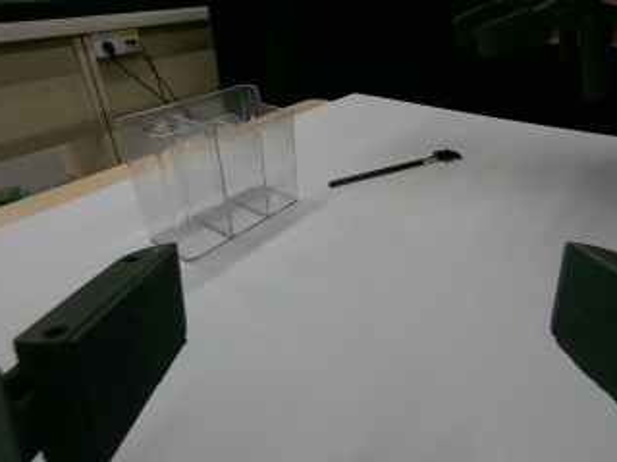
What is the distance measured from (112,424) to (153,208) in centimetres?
27.1

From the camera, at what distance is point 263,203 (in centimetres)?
36.2

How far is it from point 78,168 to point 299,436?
6.960 feet

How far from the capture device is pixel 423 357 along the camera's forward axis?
23.4 cm

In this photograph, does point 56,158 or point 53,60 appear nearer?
point 53,60

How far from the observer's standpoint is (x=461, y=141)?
0.516m

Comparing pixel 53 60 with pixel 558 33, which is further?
pixel 53 60

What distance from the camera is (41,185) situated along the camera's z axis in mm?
2080

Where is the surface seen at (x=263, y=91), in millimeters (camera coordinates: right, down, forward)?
(-160, -504, 1520)

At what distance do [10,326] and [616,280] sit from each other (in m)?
0.321

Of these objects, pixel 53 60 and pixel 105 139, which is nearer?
pixel 53 60

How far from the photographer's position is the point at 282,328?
26.0 cm

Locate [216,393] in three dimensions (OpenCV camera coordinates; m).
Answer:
(-0.047, 0.085, 0.222)

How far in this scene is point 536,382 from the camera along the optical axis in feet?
0.707

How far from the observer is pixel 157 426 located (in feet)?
0.682

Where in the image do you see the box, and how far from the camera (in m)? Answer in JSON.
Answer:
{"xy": [205, 168], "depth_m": 0.304}

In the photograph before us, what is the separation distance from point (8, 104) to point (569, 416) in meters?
1.690

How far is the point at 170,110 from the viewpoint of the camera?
335 millimetres
